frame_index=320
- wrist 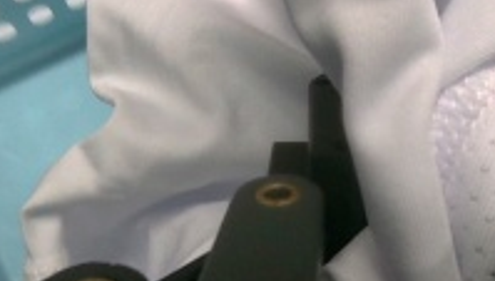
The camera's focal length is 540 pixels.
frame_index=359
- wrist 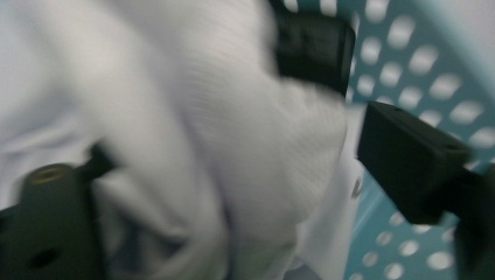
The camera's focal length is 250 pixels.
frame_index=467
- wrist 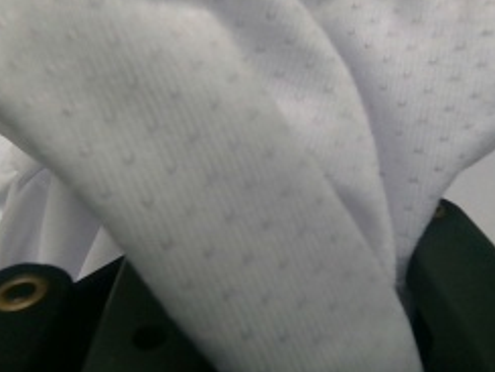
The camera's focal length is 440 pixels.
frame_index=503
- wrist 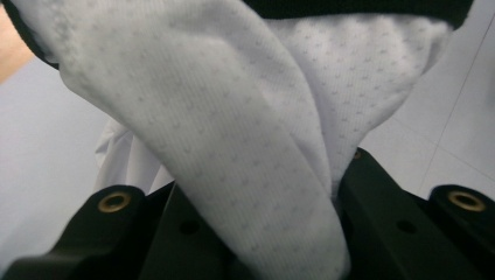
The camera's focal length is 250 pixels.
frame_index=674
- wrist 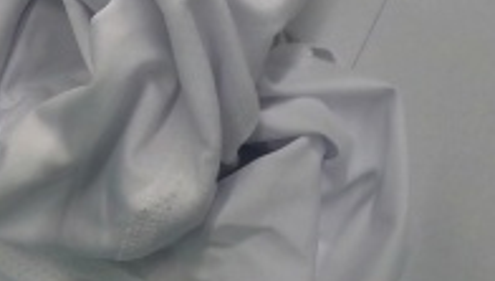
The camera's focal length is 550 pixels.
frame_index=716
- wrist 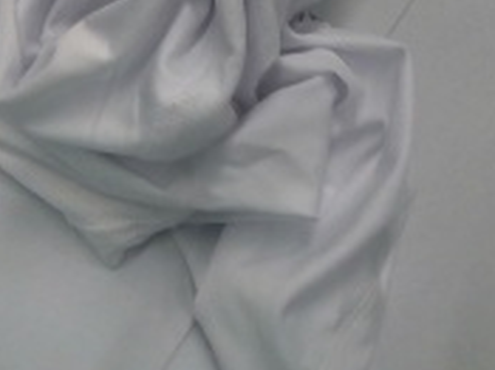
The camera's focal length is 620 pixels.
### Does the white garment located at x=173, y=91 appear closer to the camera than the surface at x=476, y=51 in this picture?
Yes.

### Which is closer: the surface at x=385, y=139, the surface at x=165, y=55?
The surface at x=165, y=55.

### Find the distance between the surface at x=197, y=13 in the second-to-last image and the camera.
~0.114 m.

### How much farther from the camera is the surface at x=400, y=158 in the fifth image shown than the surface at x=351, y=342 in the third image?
0.094 m.

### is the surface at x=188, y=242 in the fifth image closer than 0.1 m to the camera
No.

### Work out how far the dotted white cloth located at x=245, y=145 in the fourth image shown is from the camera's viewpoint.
~0.058 m.

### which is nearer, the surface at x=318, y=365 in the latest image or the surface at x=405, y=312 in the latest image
The surface at x=318, y=365 in the latest image.

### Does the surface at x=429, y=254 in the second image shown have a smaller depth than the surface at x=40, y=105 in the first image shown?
Yes.

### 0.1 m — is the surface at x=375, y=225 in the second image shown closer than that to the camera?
No.

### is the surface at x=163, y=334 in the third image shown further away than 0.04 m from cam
Yes.

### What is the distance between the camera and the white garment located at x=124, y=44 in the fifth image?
~0.117 m.

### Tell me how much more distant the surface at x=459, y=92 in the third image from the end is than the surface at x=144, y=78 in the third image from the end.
~0.232 m.

